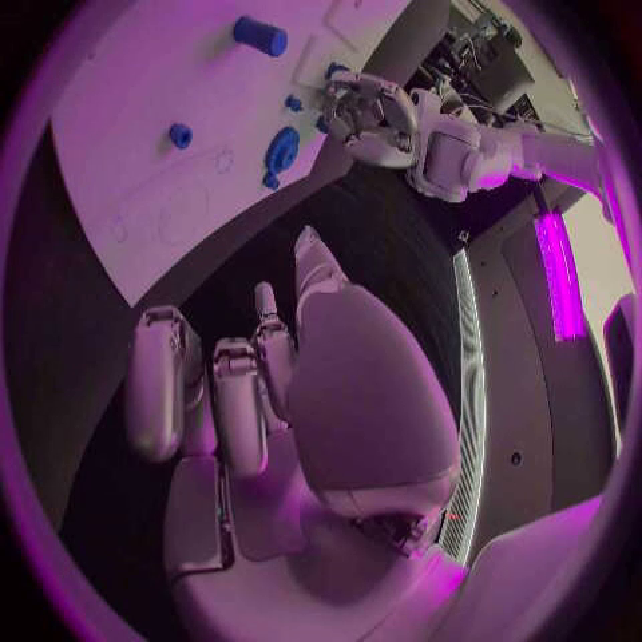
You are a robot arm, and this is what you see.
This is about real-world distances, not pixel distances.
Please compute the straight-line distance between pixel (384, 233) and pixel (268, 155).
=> About 1.384 m, straight-line.
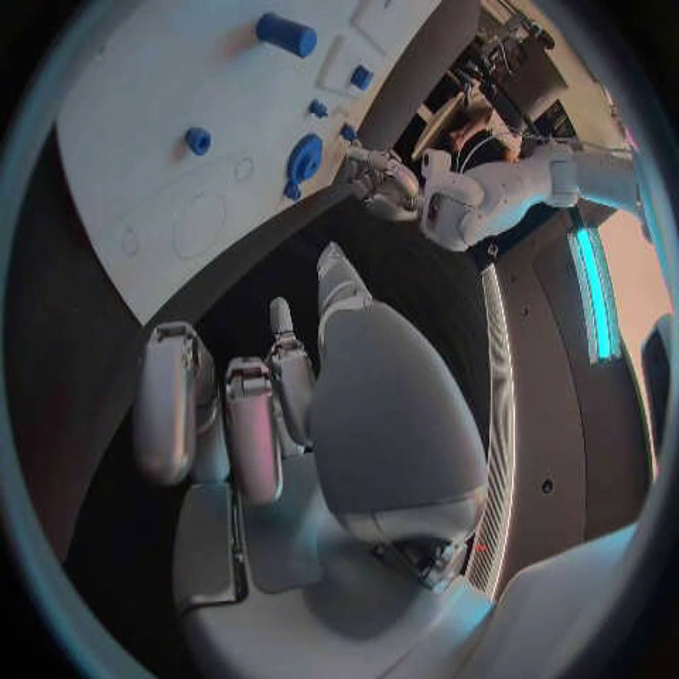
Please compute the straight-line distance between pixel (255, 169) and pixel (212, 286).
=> About 0.158 m, straight-line.
